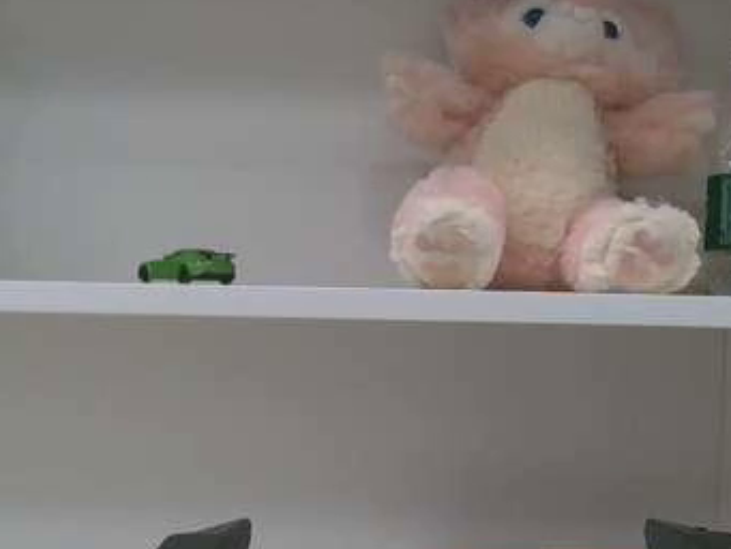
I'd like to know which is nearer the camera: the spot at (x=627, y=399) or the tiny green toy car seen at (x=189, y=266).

the tiny green toy car seen at (x=189, y=266)

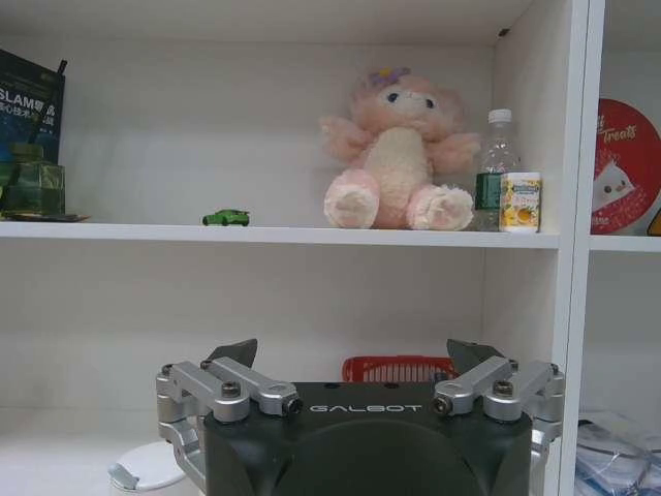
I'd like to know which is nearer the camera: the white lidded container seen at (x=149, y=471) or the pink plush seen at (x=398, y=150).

the white lidded container

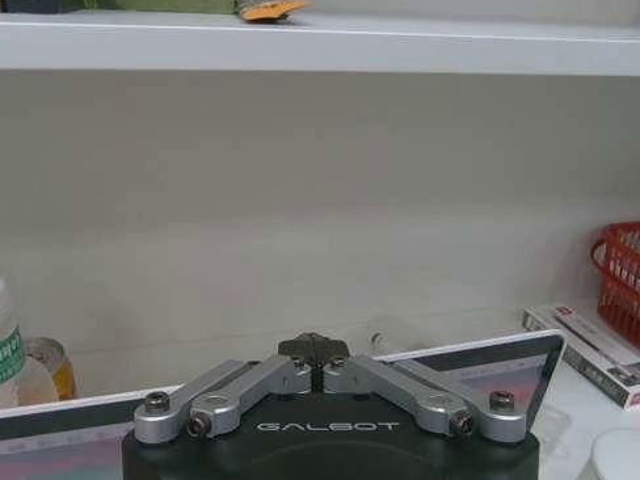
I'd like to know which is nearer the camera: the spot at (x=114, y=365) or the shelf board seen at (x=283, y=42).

the shelf board seen at (x=283, y=42)

